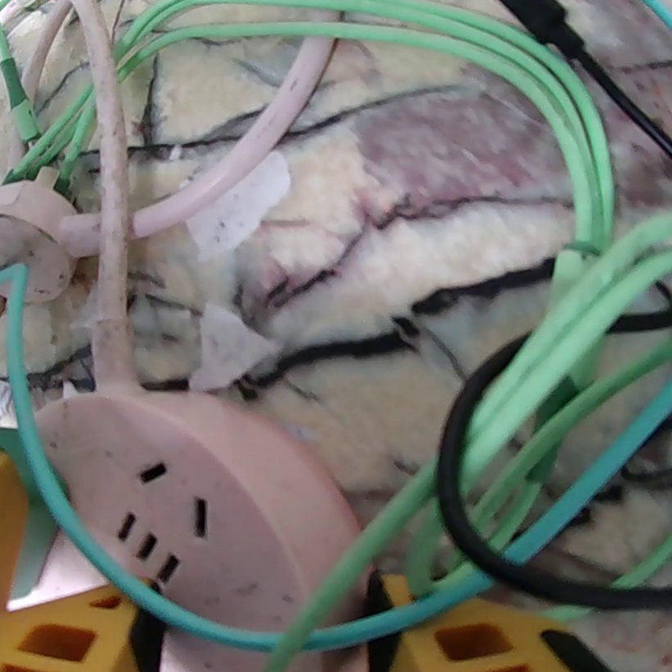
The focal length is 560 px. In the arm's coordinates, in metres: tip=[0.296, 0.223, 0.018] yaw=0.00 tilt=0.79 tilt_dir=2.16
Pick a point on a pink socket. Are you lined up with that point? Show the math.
Pink socket: pixel (199, 492)
Going straight down, the gripper lands at: (281, 559)
Error right in the picture ≈ -0.011 m
Error up in the picture ≈ 0.014 m
Picture right, in the arm's axes = (cos(yaw), sin(yaw)) = (cos(0.00), sin(0.00)) = (1.000, 0.000)
Picture up, in the arm's axes = (-sin(yaw), cos(yaw)) = (0.000, 1.000)
Move = error right · picture right + error up · picture up = -0.011 · (1.000, 0.000) + 0.014 · (0.000, 1.000) = (-0.011, 0.014) m
Goal = tip + move = (0.296, 0.223) + (-0.011, 0.014) = (0.285, 0.237) m
Distance to move = √((-0.011)² + 0.014²) = 0.018 m
Lined up (within 0.02 m)? 0.018 < 0.02, so yes
